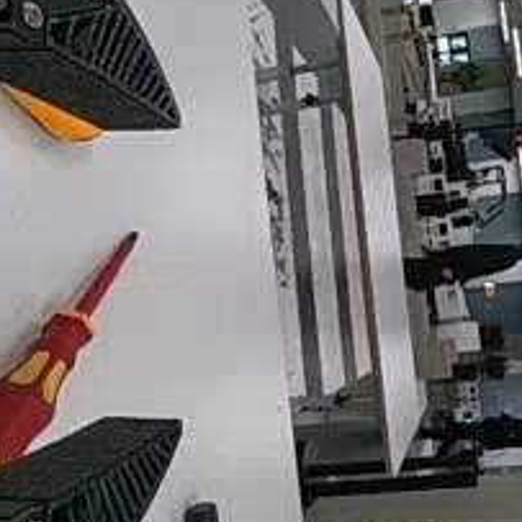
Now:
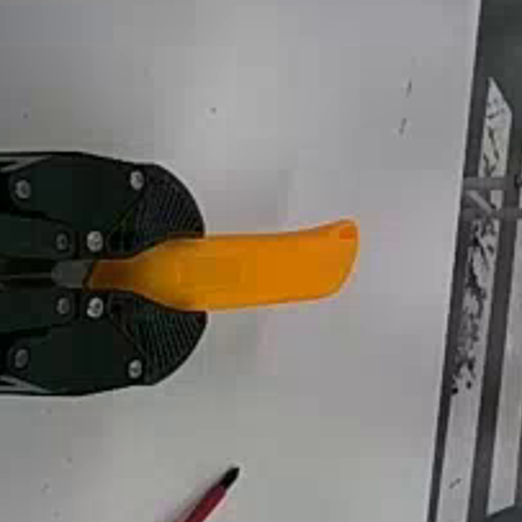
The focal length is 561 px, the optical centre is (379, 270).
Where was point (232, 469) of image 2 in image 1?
[133, 231]
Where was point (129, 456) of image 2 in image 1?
[60, 205]
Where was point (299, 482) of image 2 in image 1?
[180, 256]
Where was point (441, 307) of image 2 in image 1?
[255, 142]
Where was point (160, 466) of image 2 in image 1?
[82, 218]
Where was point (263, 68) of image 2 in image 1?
out of view
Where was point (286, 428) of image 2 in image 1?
[162, 212]
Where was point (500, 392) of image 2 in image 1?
[313, 287]
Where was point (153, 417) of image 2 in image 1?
[68, 179]
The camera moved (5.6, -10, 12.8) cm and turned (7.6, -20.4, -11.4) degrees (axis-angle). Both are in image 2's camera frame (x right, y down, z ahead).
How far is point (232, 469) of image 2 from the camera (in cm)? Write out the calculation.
In image 1: (133, 231)
Lens distortion: small
Without the rotation = (133, 231) rotated by (-7.6, 20.4, 11.4) degrees = (351, 281)
Shift in y = 281 - 469 = -188 px
Pixels from centre = 281 - 270 = 11 px
Depth = (focal length · move down - pixels from centre · move ahead) / shift = (561 · (-10) - 11 · 12.8) / (-188) = (-5610 - 140.8) / (-188) = -5750.8 / (-188) = 30.6 cm
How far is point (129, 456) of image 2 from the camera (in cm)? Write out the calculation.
In image 1: (60, 205)
Lens distortion: small
Without the rotation = (60, 205) rotated by (-7.6, 20.4, 11.4) degrees = (298, 248)
Shift in y = 248 - 456 = -208 px
Pixels from centre = 248 - 270 = -22 px
Depth = (focal length · move down - pixels from centre · move ahead) / shift = (561 · (-10) - (-22) · 12.8) / (-208) = (-5610 - (-281.6)) / (-208) = -5328.4 / (-208) = 25.6 cm
